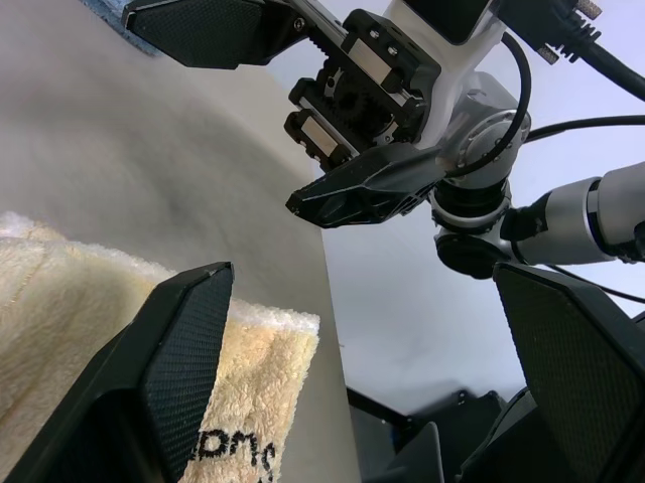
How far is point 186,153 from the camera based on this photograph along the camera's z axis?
12.11 inches

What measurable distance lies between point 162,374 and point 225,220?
237 millimetres

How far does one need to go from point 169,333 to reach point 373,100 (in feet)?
0.435

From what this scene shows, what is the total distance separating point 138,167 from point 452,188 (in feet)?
0.744

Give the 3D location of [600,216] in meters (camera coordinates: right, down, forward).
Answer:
(0.194, -0.018, 0.273)

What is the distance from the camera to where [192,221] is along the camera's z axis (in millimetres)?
263

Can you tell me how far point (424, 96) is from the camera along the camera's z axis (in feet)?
0.547

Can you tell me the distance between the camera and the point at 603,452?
0.211 feet

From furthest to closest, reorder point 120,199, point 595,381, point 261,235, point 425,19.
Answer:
1. point 261,235
2. point 120,199
3. point 425,19
4. point 595,381

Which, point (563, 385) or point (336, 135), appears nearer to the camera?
point (563, 385)

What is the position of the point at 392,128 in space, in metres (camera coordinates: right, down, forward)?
(0.030, -0.049, 0.171)

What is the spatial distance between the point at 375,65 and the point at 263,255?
0.180 meters

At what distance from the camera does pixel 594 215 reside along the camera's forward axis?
0.276 m

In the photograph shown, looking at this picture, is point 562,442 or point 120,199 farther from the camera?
point 120,199

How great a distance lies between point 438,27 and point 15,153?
0.200 metres

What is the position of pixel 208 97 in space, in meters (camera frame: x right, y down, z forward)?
(-0.114, -0.147, 0.396)

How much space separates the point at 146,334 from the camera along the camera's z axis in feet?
0.216

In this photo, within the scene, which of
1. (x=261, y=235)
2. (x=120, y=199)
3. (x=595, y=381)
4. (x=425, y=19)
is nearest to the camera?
(x=595, y=381)

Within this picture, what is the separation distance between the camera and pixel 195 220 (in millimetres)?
265

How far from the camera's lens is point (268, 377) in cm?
14.8

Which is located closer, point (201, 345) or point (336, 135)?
point (201, 345)

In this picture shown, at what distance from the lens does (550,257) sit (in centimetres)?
31.0

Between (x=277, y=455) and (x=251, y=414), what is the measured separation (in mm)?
18
